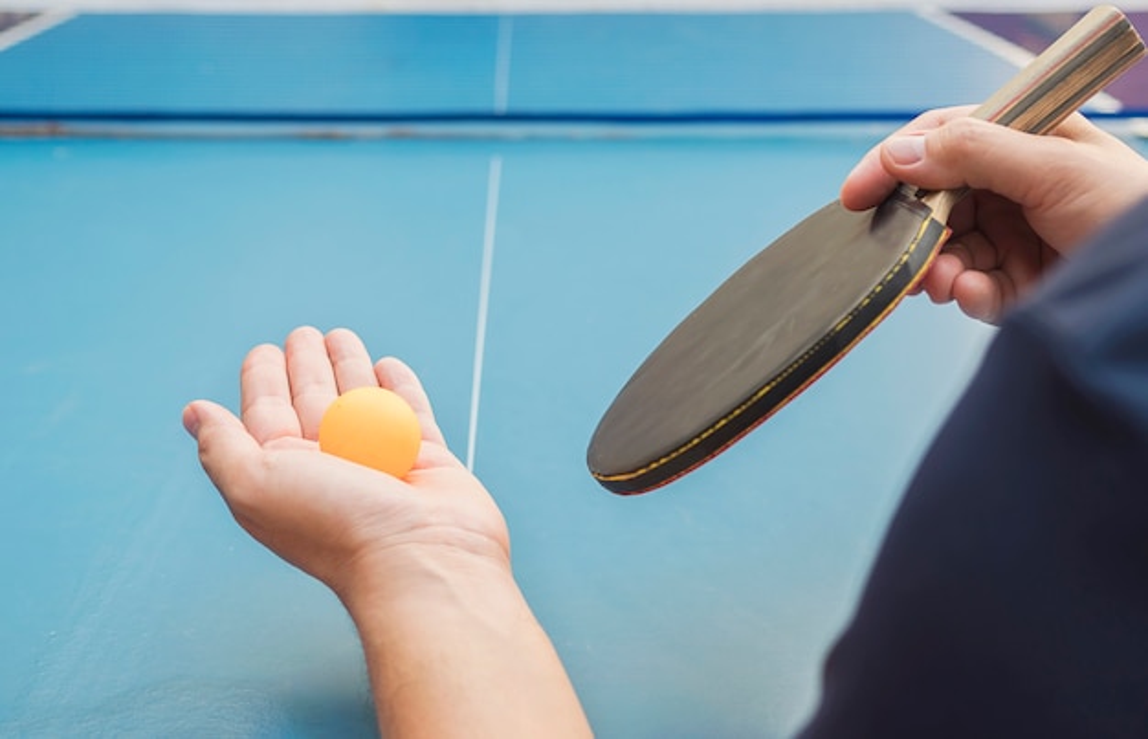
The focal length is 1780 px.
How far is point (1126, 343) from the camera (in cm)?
39.5
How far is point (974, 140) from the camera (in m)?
0.690
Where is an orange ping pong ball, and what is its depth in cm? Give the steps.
Position in the image: (371, 430)
Edge pixels: (323, 413), (417, 446)
Apparent size = sqrt((417 - 323)**2 + (446 - 413)**2) = 100 px
True size ~ 4.0 cm
Distance = focal length * true size / apparent size = 1780 * 4.0 / 100 = 71.2 cm
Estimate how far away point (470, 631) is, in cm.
58.8
